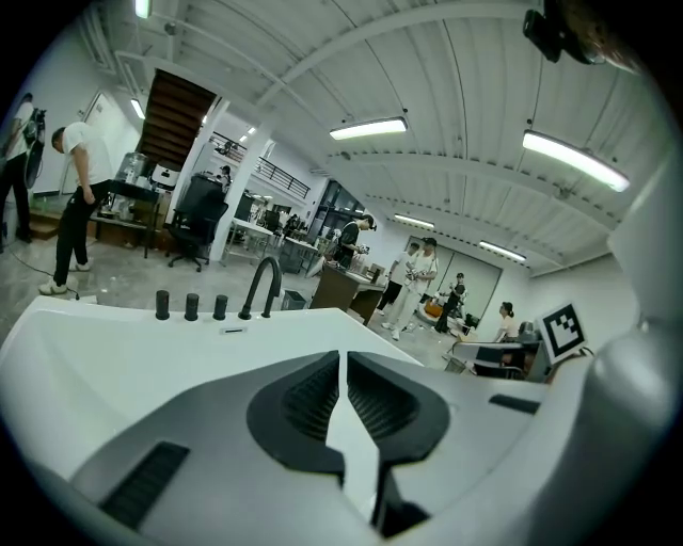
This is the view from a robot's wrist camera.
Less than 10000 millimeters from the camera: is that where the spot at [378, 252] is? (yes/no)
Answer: yes
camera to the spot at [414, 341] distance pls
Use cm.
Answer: 269 centimeters
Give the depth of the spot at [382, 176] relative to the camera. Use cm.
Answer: 335 centimeters
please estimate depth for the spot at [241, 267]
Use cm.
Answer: 277 centimeters
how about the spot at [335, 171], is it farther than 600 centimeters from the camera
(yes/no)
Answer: no
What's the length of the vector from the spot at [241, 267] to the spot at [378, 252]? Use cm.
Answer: 410 centimeters
